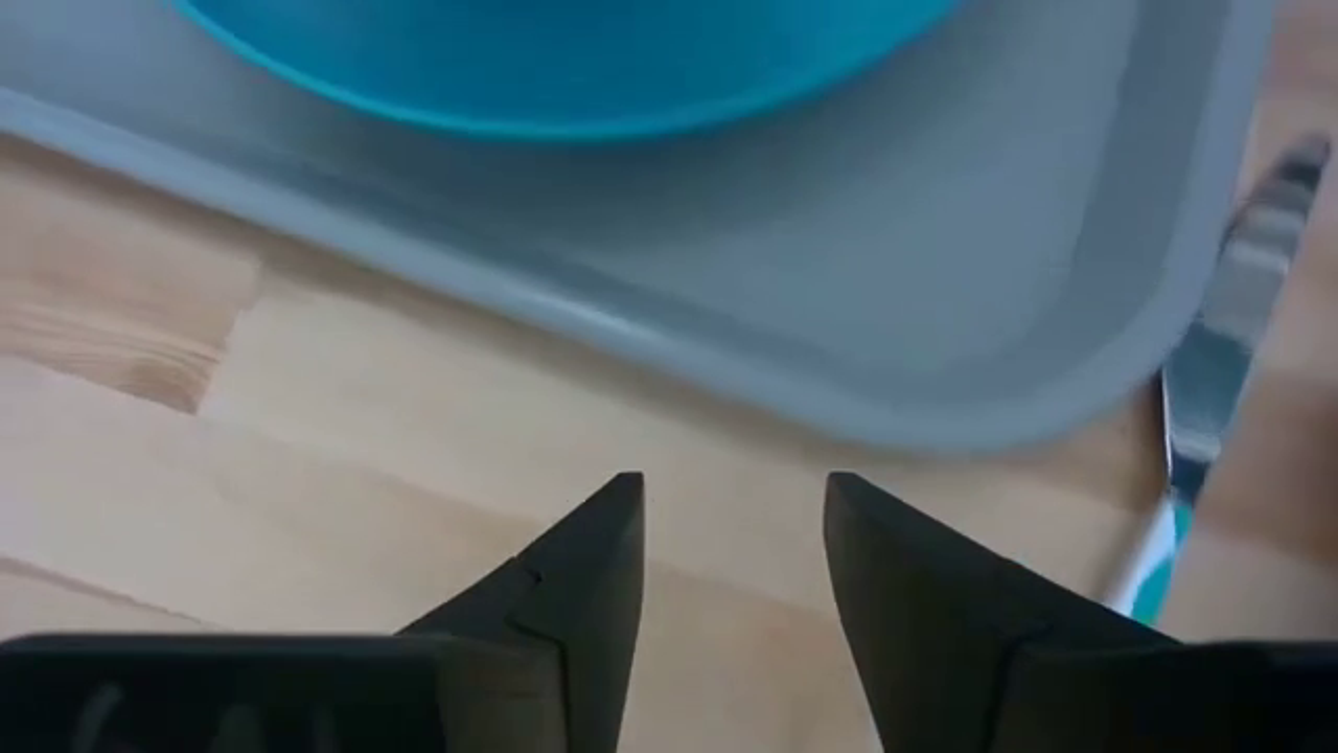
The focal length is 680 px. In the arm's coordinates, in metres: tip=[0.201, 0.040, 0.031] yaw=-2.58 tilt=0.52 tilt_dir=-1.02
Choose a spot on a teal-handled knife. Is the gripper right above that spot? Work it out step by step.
Teal-handled knife: at (1213, 356)
Going straight down, the gripper lands at: (716, 493)
Error right in the picture ≈ 0.117 m
Error up in the picture ≈ 0.033 m
Picture right, in the arm's axes = (cos(yaw), sin(yaw)) = (cos(-2.58), sin(-2.58)) = (-0.846, -0.533)
Picture up, in the arm's axes = (-sin(yaw), cos(yaw)) = (0.533, -0.846)
Move = error right * picture right + error up * picture up = 0.117 * (-0.846, -0.533) + 0.033 * (0.533, -0.846) = (-0.081, -0.090) m
New position = tip + move = (0.201, 0.040) + (-0.081, -0.090) = (0.120, -0.050) m
Distance to move = sqrt((-0.081)^2 + (-0.090)^2) = 0.121 m
Lined up (within 0.02 m)? 0.121 >= 0.02, so no
